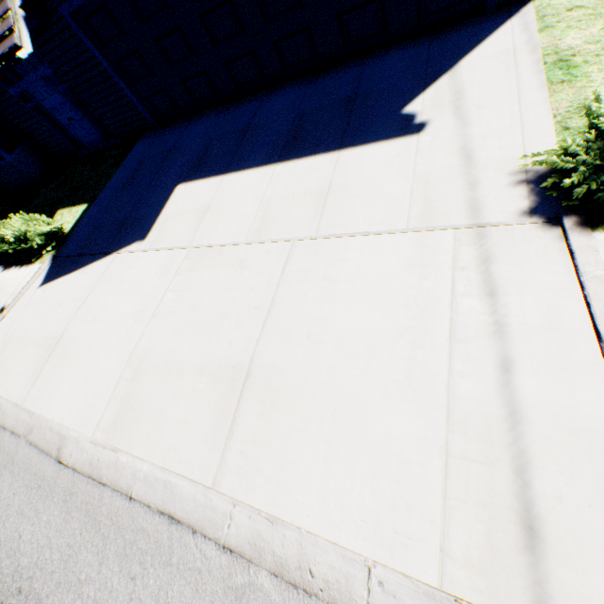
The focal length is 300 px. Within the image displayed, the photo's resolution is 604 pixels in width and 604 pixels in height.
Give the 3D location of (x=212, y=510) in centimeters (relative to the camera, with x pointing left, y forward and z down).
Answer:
(88, 297, 204)

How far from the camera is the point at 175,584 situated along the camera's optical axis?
2.77 m

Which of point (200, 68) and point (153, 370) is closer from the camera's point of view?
point (153, 370)

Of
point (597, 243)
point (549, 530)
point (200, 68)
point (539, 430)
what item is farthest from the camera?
point (200, 68)

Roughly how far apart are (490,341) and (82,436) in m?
5.11

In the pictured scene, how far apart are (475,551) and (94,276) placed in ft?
23.7

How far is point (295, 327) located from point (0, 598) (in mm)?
4521

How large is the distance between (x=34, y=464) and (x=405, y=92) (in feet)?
26.7

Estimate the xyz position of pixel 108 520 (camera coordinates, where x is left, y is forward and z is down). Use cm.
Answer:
(216, 337, 244)

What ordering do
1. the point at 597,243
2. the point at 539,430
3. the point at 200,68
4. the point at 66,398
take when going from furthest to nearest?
the point at 200,68, the point at 66,398, the point at 597,243, the point at 539,430

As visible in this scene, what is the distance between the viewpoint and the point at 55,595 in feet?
10.4

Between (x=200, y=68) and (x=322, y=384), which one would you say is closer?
(x=322, y=384)

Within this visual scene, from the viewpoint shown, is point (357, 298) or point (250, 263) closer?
point (357, 298)

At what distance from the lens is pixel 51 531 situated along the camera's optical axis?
3586 millimetres

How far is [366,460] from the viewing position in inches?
104

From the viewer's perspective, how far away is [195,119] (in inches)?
333

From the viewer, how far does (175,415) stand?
145 inches

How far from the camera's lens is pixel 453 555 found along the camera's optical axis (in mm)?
2143

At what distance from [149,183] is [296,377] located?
22.4 ft

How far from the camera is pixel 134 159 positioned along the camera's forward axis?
8820mm

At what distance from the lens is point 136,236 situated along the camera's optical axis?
643 centimetres

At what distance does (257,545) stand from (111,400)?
112 inches

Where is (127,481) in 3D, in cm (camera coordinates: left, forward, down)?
(202, 351, 209)
